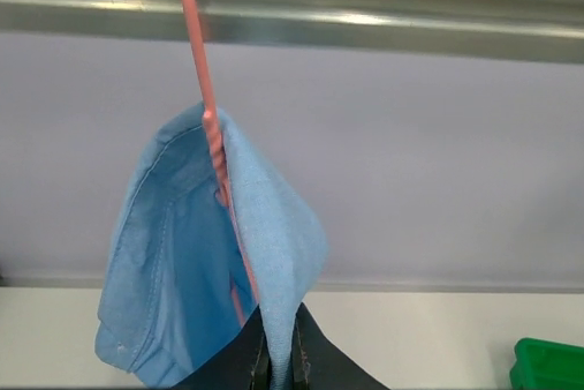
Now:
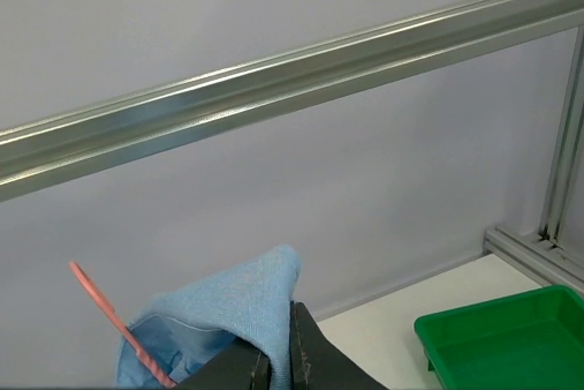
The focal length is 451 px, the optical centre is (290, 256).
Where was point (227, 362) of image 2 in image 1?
on the gripper
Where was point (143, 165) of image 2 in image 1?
[312, 51]
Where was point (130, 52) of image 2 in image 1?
out of view
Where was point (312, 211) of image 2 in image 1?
[460, 177]
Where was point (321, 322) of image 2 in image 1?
[406, 294]
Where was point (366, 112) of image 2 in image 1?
out of view
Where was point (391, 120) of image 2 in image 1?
out of view
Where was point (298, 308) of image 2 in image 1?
on the gripper
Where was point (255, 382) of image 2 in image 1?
on the gripper
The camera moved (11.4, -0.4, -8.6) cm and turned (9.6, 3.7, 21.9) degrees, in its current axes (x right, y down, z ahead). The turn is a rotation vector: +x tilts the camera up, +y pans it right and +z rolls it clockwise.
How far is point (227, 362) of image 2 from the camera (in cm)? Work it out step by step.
Match in image 1: it moves with the camera, so can't triangulate
Estimated depth ~ 9.2 cm
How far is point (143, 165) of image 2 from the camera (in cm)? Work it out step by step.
Match in image 1: (312, 51)
Lens distortion: small
Without the rotation = (312, 51) rotated by (-9.6, -3.7, -21.9) degrees = (223, 146)
Parallax in x = 223 - 143 = 80 px
Pixels from centre = 223 - 290 = -67 px
Depth = (focal length * move right - pixels from centre * move ahead) / parallax = (451 * 11.4 - (-67) * (-8.6)) / 80 = (5141.4 - 576.2) / 80 = 4565.2 / 80 = 57.1 cm
